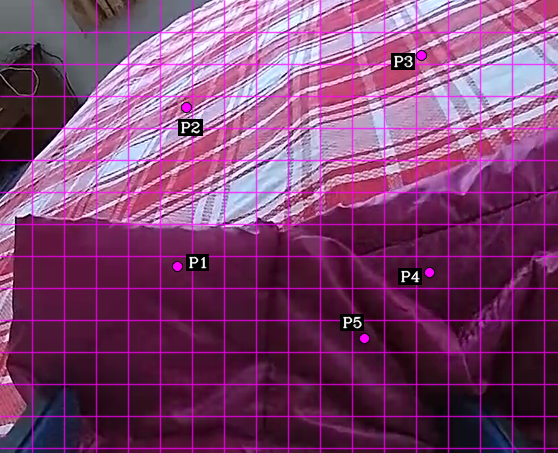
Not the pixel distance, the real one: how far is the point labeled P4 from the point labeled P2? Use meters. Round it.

0.43 meters

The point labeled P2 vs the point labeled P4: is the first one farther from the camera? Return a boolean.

True

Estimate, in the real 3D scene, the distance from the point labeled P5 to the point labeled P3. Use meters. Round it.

0.26 meters

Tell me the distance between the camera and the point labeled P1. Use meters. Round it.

0.10 meters

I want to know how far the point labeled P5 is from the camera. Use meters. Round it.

0.10 meters

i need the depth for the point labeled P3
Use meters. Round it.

0.31 meters

